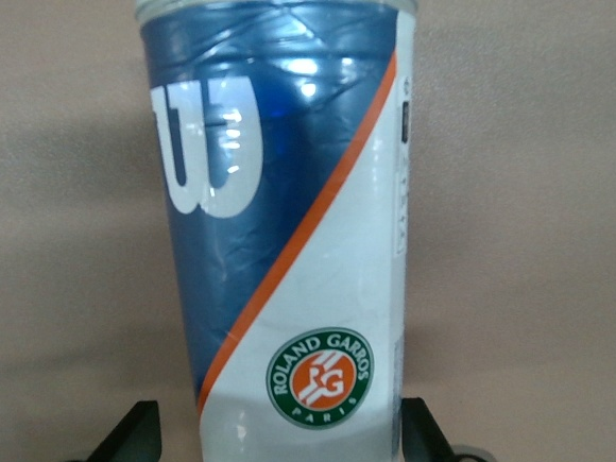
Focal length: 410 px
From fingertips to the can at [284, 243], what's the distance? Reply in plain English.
It measures 9.3 cm.
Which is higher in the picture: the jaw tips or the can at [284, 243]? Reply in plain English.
The can at [284, 243] is higher in the picture.
